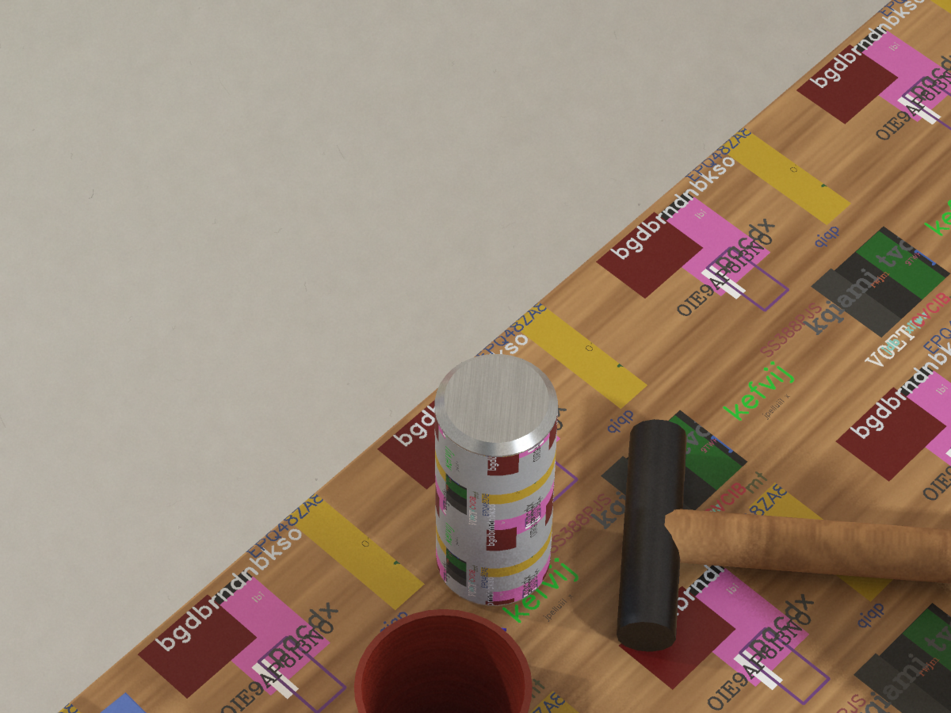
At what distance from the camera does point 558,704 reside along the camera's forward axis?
52.75 inches

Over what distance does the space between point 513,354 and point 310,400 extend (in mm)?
1036

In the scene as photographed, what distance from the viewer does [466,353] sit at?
2.503 metres

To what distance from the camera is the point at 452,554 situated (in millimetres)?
1342

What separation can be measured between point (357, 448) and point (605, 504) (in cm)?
105.8

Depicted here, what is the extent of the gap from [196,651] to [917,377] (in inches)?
14.74

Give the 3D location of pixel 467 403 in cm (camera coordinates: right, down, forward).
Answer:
(-0.4, 2.0, 127.2)

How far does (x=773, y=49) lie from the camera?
8.855ft

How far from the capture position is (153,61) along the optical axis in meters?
2.687

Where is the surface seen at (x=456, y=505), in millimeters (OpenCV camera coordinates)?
(-8, 66, 1305)

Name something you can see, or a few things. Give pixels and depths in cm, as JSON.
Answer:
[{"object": "can", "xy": [494, 478], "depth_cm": 127.6}]

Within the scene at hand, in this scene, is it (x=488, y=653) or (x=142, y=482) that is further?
(x=142, y=482)

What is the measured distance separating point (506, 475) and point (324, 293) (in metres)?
1.276

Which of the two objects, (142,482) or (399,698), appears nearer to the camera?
(399,698)

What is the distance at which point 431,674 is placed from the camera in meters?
1.276

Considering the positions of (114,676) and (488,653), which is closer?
(488,653)

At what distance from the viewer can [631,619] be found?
52.67 inches

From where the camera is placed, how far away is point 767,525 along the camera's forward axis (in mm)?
1365
